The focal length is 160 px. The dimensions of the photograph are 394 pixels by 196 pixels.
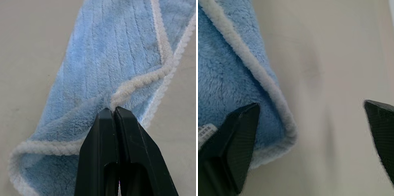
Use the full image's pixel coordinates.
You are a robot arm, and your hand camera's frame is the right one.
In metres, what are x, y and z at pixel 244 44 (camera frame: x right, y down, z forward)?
(-0.029, -0.030, 0.092)

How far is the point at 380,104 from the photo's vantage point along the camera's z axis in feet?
0.284

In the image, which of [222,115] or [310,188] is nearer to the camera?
[222,115]

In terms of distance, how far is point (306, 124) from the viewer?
13.0cm

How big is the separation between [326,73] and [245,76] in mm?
97

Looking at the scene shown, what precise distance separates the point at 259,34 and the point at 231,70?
0.031m

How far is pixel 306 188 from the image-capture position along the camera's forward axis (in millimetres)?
118

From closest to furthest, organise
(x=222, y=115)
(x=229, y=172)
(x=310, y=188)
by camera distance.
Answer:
(x=229, y=172), (x=222, y=115), (x=310, y=188)

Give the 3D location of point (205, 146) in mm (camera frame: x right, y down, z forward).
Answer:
(-34, 18, 60)

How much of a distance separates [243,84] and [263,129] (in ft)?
0.098

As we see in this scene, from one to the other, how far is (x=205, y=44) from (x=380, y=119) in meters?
0.099

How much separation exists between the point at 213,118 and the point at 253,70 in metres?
0.034

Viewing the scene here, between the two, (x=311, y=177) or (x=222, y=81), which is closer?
(x=222, y=81)

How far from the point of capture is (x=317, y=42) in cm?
16.6

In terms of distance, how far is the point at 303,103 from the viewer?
0.433ft

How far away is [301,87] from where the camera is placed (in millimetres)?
135

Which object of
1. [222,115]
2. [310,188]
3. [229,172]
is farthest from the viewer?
[310,188]

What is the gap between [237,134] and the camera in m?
0.066

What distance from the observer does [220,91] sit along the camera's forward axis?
0.089m

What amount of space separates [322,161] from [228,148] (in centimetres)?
10.0

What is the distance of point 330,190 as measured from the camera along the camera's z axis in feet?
0.466

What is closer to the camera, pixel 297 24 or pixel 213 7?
pixel 213 7

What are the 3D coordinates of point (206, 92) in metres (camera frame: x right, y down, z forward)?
(-0.047, -0.003, 0.085)
